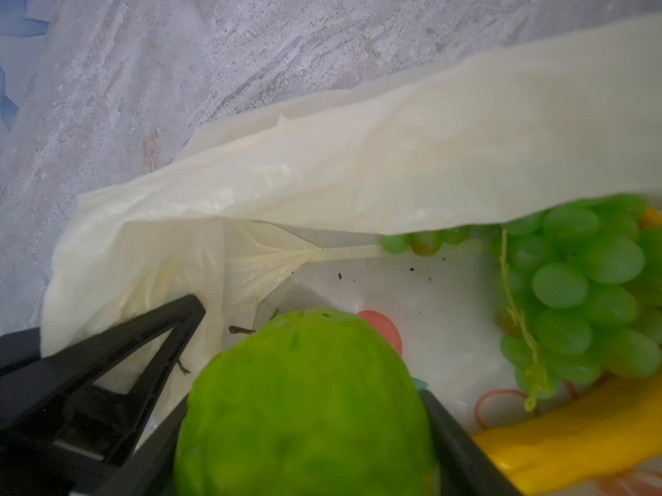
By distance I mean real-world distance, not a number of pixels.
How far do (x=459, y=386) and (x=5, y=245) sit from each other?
44.7 centimetres

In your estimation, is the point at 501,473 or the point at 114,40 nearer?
the point at 501,473

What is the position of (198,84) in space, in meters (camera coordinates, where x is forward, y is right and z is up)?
(0.236, -0.117, 0.134)

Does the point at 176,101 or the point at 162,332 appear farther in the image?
the point at 176,101

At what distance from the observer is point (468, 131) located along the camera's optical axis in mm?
63

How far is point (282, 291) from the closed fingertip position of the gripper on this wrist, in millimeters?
117

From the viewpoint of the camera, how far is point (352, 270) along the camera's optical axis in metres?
0.197

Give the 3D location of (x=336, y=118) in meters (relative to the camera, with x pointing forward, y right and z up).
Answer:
(0.067, 0.001, 0.029)

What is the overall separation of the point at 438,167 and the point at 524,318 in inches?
4.28

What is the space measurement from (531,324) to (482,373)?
0.174ft

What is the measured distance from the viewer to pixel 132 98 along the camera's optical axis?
0.250 meters

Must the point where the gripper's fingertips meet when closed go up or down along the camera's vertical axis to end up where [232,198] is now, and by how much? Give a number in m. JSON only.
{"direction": "up", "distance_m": 0.063}

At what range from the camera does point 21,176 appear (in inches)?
10.84

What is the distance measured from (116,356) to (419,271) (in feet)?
0.560

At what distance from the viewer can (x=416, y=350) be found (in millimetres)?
184

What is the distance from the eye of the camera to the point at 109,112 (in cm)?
25.5

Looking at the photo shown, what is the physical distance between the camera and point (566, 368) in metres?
0.134

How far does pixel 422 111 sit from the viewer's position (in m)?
0.062

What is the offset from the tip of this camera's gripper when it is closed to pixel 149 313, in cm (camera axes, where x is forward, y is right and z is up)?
(3.3, -8.1, 2.1)

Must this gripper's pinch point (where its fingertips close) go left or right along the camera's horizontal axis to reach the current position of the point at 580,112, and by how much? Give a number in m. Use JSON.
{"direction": "right", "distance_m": 0.056}

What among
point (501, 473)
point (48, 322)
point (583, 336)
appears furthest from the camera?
point (583, 336)

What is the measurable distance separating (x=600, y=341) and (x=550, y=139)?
108 millimetres

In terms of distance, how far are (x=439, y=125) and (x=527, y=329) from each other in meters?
0.119

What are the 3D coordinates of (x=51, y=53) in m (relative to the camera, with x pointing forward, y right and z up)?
(0.279, -0.304, 0.197)

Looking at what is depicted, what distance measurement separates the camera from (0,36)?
29.9 centimetres

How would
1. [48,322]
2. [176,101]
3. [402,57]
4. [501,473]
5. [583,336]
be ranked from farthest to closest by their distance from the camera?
[176,101] → [402,57] → [583,336] → [48,322] → [501,473]

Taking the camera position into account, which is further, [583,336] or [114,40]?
[114,40]
